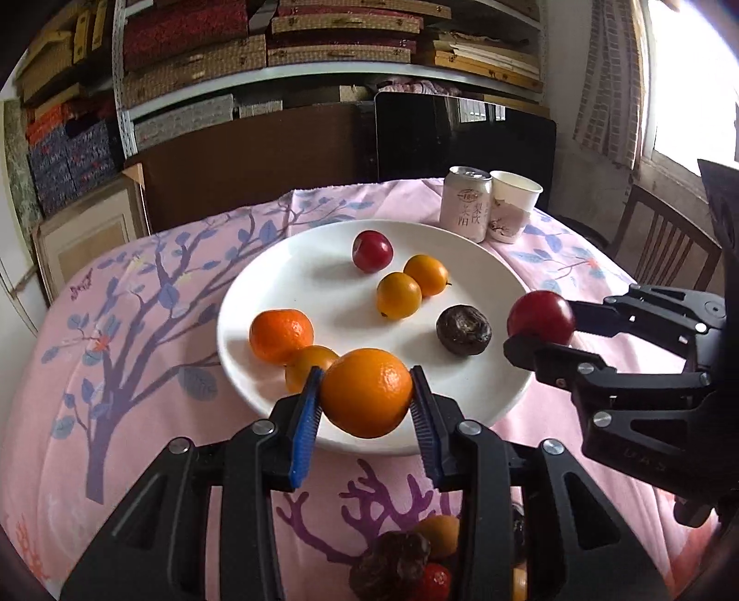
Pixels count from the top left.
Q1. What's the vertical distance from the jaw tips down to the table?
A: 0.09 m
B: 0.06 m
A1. B

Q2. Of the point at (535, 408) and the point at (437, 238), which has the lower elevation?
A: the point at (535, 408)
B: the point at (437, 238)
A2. A

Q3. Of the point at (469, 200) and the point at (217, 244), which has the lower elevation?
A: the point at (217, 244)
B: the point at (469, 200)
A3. A

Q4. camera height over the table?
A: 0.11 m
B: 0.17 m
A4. B

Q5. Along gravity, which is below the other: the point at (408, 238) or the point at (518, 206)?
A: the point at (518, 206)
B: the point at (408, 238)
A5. B

